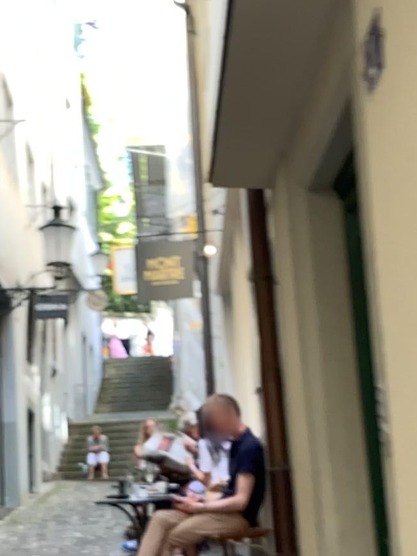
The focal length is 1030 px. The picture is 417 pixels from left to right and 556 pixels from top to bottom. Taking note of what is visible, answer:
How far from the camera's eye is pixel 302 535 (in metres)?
3.88

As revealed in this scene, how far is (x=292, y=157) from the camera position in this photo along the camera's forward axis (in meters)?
4.19

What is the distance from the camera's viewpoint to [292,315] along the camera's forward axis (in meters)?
4.04

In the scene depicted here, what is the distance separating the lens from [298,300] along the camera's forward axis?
13.2ft

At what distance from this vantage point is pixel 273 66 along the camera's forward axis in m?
3.43

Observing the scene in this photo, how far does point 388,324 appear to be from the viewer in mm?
2492

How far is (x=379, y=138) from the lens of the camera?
8.37ft

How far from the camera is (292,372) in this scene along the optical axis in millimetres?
4010
